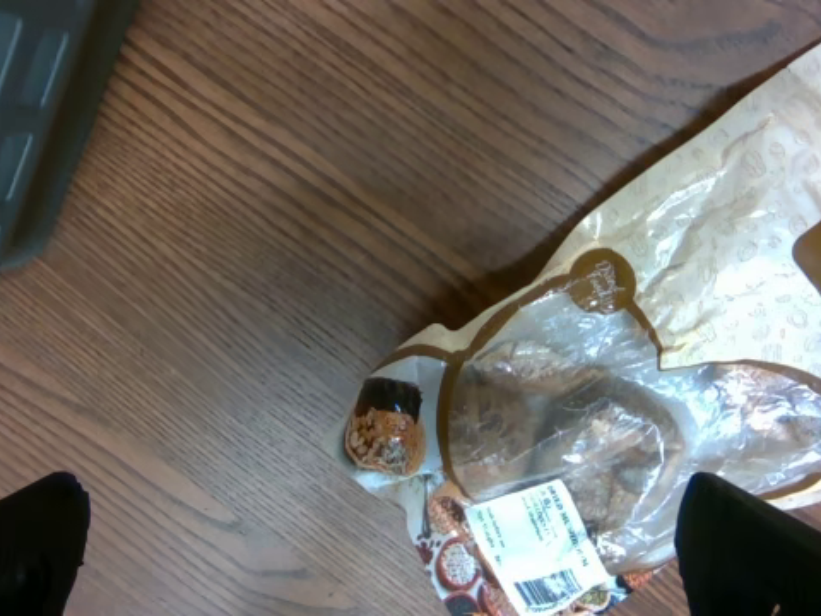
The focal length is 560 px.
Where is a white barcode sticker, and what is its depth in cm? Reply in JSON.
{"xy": [536, 546], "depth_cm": 20.9}
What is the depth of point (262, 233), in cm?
23.4
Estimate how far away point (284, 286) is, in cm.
23.7
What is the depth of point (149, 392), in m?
0.262
